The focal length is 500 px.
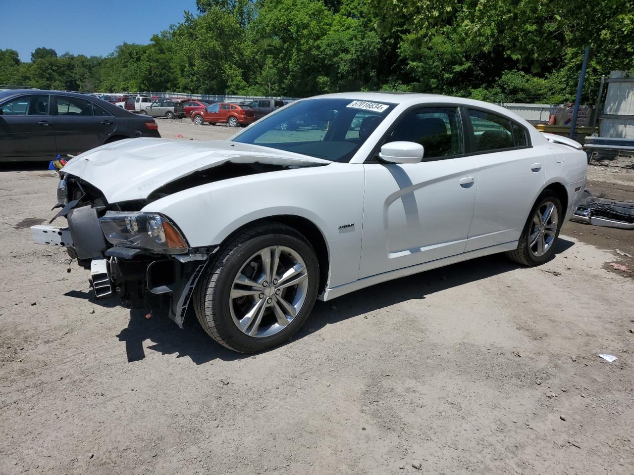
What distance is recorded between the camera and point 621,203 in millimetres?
7531

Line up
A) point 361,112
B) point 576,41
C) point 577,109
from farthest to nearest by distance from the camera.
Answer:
point 577,109
point 576,41
point 361,112

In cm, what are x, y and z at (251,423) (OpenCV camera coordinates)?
(-35, 99, 263)

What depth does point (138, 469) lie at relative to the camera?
228 centimetres

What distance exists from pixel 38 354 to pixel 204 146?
1800 millimetres

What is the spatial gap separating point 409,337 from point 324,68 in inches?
1707

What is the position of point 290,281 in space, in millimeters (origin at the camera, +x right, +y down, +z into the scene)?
(-178, 294, 3332)

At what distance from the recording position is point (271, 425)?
2.62m

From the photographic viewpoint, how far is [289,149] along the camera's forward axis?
4055 mm

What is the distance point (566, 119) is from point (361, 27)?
20.5 meters

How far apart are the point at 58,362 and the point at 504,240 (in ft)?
12.7

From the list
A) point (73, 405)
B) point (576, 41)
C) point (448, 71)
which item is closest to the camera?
point (73, 405)

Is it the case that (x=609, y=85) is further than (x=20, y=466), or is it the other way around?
(x=609, y=85)

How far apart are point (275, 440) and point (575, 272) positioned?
4.07 m

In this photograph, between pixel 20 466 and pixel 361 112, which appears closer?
pixel 20 466

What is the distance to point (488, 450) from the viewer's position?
8.23ft

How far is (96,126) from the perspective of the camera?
32.8 feet

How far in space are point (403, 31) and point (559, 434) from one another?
34.3 meters

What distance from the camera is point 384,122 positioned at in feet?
12.5

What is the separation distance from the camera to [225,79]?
6319 cm

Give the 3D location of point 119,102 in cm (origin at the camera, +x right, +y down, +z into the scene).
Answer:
(-1739, -1193, 4381)

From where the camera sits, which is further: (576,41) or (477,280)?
(576,41)

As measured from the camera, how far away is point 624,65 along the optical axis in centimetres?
1555
